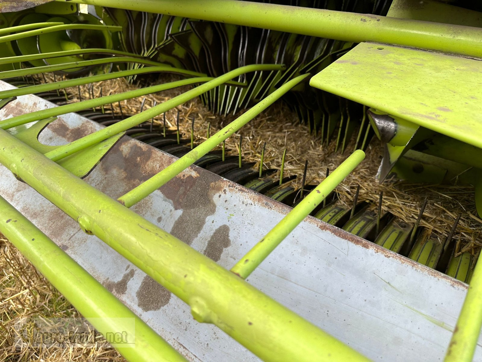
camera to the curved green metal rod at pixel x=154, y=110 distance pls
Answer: Looks like 95.3 cm.
